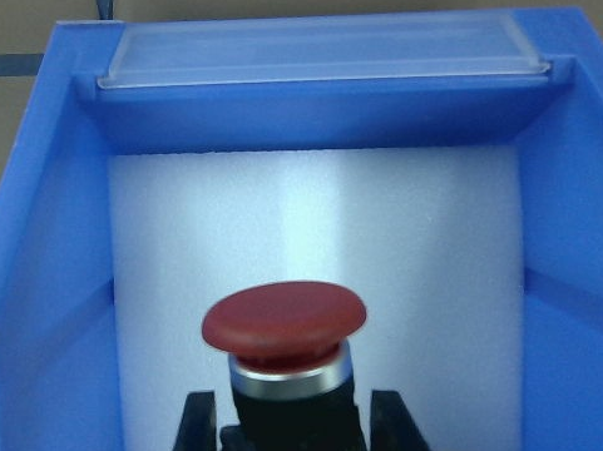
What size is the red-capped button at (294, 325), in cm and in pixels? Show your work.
True size ≈ 3.9 cm
Edge pixels: (202, 325), (360, 325)
Size in the image = 360 − 202 = 158 px
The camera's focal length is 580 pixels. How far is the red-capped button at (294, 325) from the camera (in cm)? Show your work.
Depth = focal length × true size ÷ size in the image = 580 × 3.9 ÷ 158 = 14.3 cm
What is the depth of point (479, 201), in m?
0.249
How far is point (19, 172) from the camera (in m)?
0.175
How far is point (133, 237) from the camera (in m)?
0.246
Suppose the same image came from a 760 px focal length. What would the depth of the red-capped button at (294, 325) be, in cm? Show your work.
Depth = focal length × true size ÷ size in the image = 760 × 3.9 ÷ 158 = 18.8 cm
